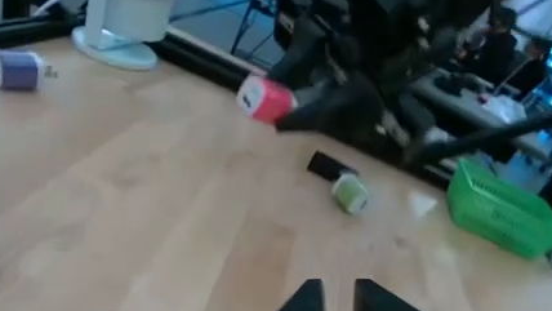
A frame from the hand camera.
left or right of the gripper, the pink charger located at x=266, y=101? left
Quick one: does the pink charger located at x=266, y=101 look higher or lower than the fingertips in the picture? higher
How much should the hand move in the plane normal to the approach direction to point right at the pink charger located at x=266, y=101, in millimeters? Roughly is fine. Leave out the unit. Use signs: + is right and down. -34, -32
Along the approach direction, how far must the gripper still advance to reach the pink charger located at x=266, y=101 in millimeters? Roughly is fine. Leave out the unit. 221
